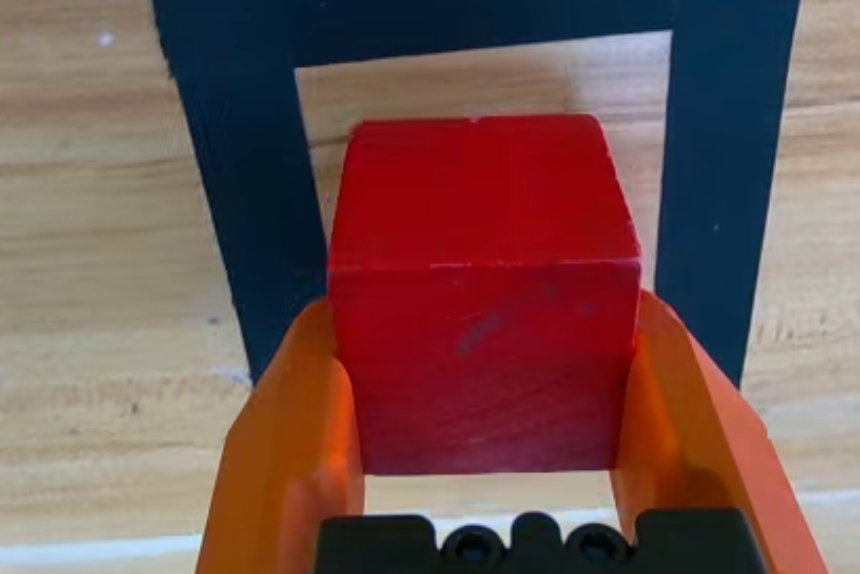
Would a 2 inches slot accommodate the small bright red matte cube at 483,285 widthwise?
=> yes
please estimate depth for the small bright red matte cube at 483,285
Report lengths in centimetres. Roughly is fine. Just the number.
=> 10
